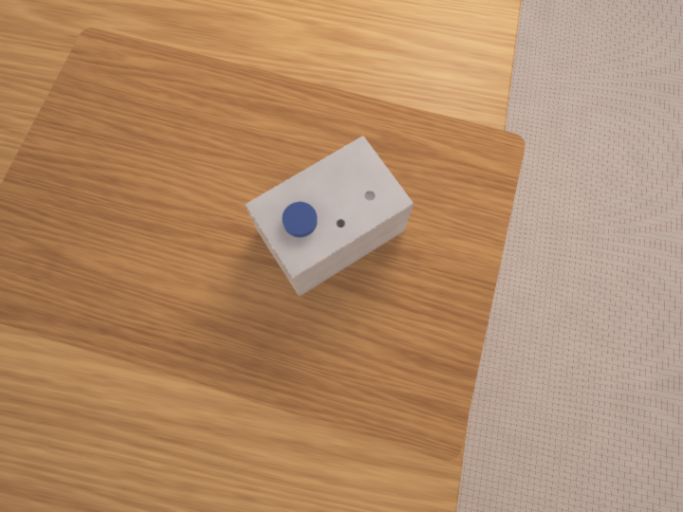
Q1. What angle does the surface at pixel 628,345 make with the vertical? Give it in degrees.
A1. 90°.

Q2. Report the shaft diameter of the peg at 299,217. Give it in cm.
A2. 3.0cm.

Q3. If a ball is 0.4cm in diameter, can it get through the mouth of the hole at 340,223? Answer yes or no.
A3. Yes.

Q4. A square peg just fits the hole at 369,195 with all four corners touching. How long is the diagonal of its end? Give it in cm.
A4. 0.9cm.

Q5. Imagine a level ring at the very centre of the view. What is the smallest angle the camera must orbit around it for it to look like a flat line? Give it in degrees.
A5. 73°.

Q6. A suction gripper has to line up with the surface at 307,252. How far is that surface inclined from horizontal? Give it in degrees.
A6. 0°.

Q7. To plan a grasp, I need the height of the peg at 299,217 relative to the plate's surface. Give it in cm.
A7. 0.8cm.

